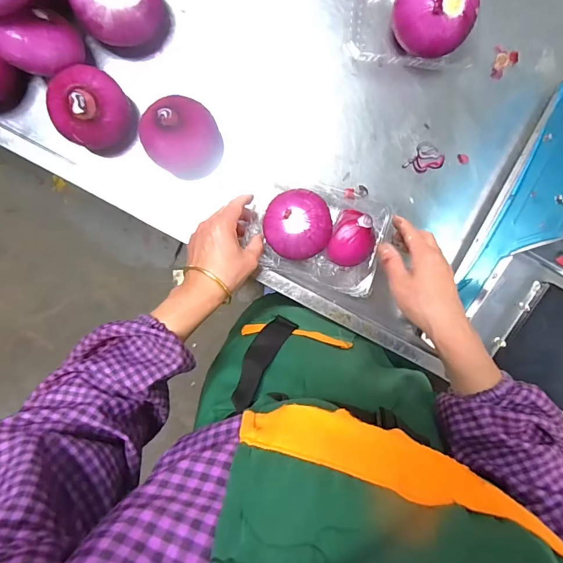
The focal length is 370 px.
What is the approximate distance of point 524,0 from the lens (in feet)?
1.58

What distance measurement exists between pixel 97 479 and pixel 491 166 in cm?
58.8

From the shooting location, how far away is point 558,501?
0.28 m

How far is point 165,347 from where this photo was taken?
0.34 metres

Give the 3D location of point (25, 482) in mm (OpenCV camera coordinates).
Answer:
(-156, 122, 237)

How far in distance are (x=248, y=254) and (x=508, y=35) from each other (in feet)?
1.54

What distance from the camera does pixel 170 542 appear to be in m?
0.16

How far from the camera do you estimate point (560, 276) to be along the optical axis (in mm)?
417

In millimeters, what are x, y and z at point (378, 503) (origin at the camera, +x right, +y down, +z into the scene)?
(48, 109, 187)

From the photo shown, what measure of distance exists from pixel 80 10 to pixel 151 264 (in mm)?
857

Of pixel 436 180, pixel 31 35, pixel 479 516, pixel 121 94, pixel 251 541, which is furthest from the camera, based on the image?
pixel 436 180

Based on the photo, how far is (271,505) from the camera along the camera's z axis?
0.572ft

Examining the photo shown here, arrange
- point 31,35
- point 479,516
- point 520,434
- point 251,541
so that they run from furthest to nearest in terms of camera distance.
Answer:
point 31,35
point 520,434
point 479,516
point 251,541

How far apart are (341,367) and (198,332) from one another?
99.1cm

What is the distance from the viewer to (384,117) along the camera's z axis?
0.50m

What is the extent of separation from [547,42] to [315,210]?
1.345 ft

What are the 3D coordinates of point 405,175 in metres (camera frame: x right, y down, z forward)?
(0.174, -0.149, 0.509)

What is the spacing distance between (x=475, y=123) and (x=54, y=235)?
1268mm

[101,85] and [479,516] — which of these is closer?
[479,516]

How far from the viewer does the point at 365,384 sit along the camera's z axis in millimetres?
366

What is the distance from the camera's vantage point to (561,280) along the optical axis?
0.42 m

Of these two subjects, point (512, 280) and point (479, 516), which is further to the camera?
point (512, 280)

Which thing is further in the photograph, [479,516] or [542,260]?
[542,260]
